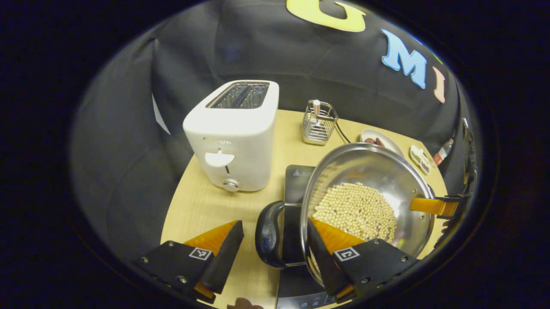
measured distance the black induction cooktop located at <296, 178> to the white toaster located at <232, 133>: 0.158 m.
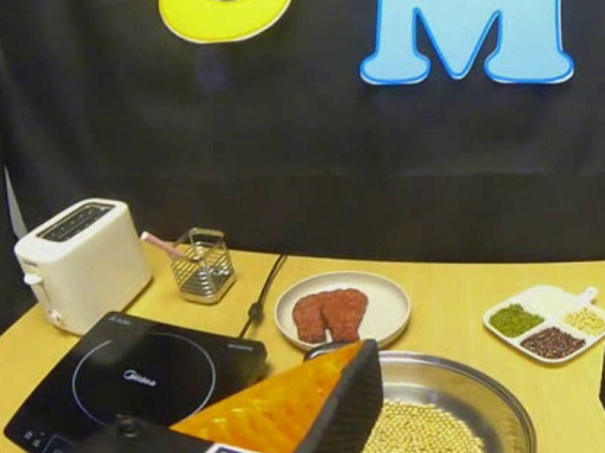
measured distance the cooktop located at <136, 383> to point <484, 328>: 0.493 m.
